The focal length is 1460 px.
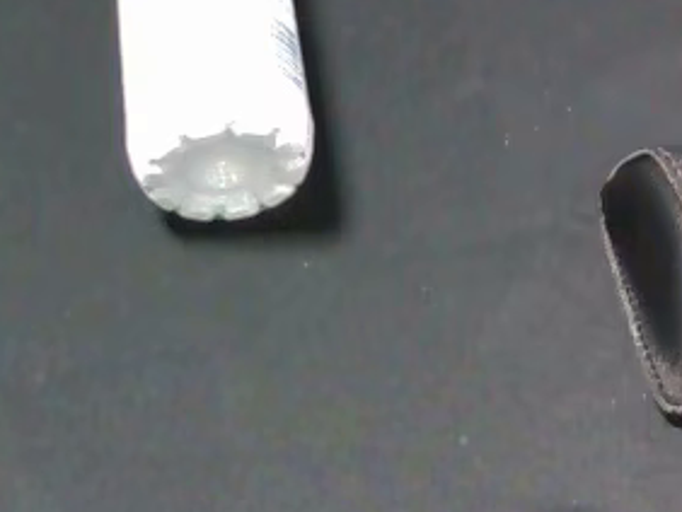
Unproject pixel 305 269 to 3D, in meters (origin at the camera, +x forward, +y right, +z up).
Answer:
(0.414, -0.010, -0.004)

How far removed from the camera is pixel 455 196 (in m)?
0.43

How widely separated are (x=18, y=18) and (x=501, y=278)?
0.546 feet

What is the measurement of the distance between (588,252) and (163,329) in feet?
0.41

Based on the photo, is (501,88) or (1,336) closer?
(1,336)

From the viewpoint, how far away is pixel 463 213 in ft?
1.42

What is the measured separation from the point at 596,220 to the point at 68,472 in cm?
17.1

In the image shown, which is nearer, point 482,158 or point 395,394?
point 395,394

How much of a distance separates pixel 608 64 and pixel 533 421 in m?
0.13

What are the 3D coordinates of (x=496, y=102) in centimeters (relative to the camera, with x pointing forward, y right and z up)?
(45.5, 4.7, 4.6)

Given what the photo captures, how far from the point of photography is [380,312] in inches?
16.15

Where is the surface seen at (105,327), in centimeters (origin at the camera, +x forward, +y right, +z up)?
(39.4, -6.4, -1.9)

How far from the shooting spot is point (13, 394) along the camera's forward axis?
380 millimetres

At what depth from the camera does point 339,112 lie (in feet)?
1.46

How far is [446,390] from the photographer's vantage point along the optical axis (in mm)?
400

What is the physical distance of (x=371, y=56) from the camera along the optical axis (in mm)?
457

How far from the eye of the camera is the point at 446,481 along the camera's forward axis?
386 millimetres

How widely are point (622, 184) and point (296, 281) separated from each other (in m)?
0.09

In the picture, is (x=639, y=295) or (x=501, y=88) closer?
(x=639, y=295)

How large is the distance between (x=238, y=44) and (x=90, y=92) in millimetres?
67

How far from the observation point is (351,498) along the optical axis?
1.245ft
